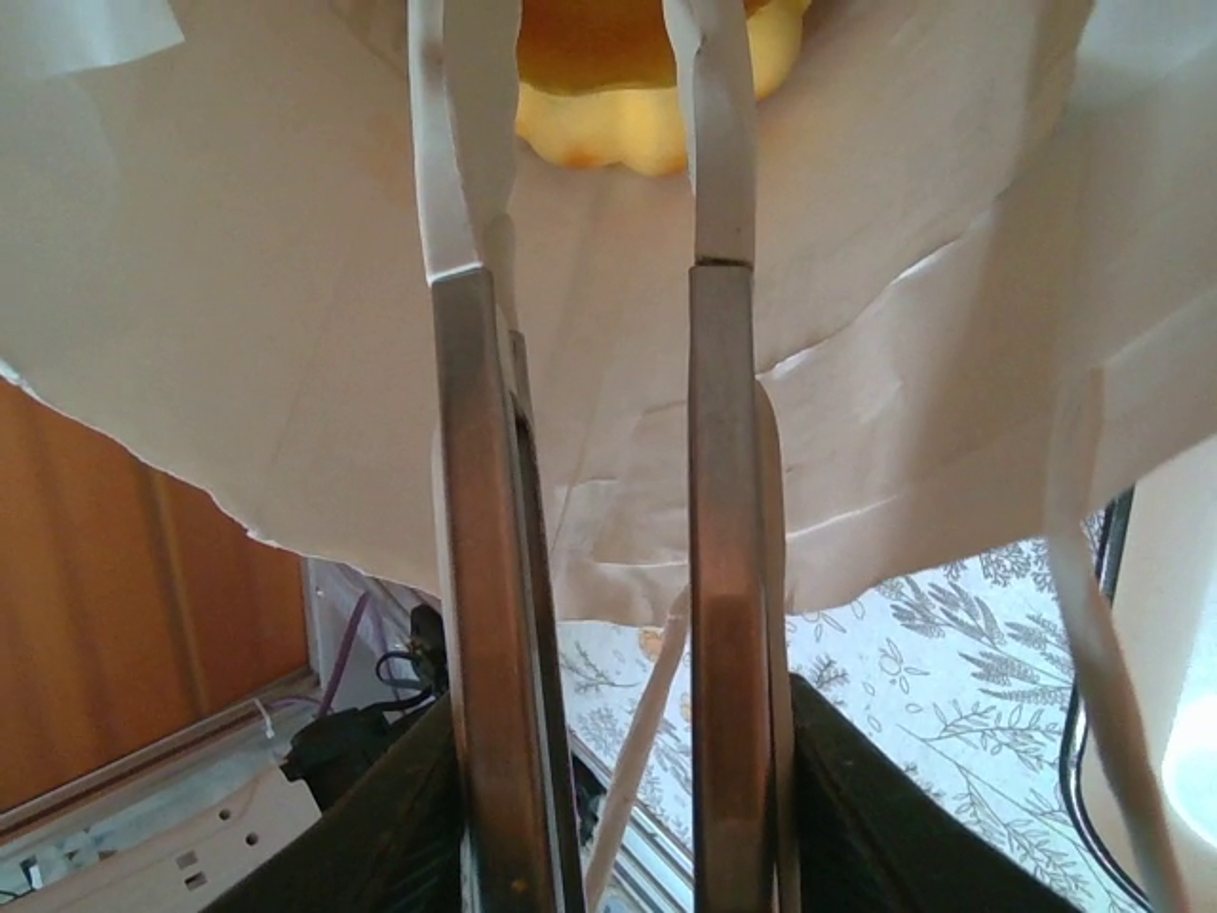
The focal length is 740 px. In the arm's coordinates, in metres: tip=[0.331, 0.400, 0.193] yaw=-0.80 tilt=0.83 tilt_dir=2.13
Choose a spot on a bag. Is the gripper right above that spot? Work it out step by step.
Bag: at (913, 229)
Where the gripper would land: (1063, 442)
Error right in the image ≈ -0.050 m
Error up in the image ≈ 0.057 m
Image right, in the arm's axes = (cos(yaw), sin(yaw)) = (cos(-0.80), sin(-0.80)) = (0.697, -0.717)
Image up, in the arm's axes = (-sin(yaw), cos(yaw)) = (0.717, 0.697)
Move = error right * image right + error up * image up = -0.050 * (0.697, -0.717) + 0.057 * (0.717, 0.697) = (0.006, 0.076) m
New position = tip + move = (0.331, 0.400) + (0.006, 0.076) = (0.337, 0.476) m
Length of the move = sqrt(0.006^2 + 0.076^2) = 0.076 m
Lined up (within 0.02 m)? 0.076 >= 0.02, so no
